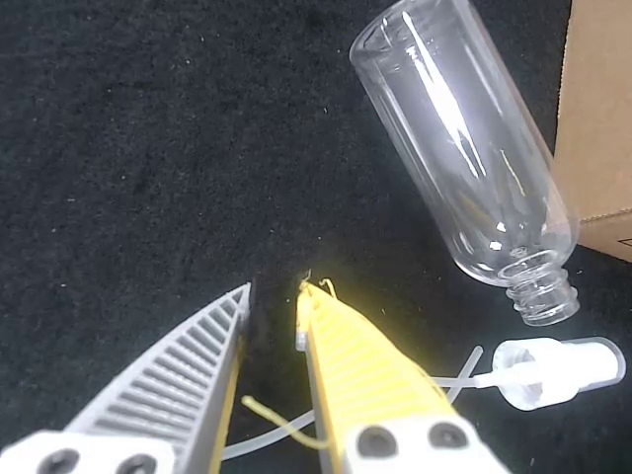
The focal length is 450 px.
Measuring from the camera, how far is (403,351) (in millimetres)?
160

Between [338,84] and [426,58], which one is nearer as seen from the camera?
[426,58]

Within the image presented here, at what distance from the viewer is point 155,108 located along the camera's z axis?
15.7 cm

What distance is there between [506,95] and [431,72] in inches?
1.04

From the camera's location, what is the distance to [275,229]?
15.8 centimetres

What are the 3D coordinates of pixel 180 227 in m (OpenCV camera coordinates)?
(-0.042, -0.001, 0.151)

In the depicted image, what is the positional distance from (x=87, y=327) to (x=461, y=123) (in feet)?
0.437

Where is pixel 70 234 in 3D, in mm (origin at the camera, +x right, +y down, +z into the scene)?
(-75, 1, 143)

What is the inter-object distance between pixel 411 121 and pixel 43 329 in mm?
132

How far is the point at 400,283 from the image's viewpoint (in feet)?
0.539

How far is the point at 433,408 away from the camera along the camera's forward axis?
0.087 meters

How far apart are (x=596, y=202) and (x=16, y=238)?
195 mm

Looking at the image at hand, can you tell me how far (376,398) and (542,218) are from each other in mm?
90

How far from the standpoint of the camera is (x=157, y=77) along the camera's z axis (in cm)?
15.9

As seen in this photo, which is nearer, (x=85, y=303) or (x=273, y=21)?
(x=85, y=303)

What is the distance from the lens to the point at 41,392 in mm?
133

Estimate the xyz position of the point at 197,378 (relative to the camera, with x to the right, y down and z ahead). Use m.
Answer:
(-0.023, 0.031, 0.094)

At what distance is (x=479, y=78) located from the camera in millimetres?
144

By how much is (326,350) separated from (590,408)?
12.9 centimetres

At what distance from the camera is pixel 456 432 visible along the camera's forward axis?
78mm
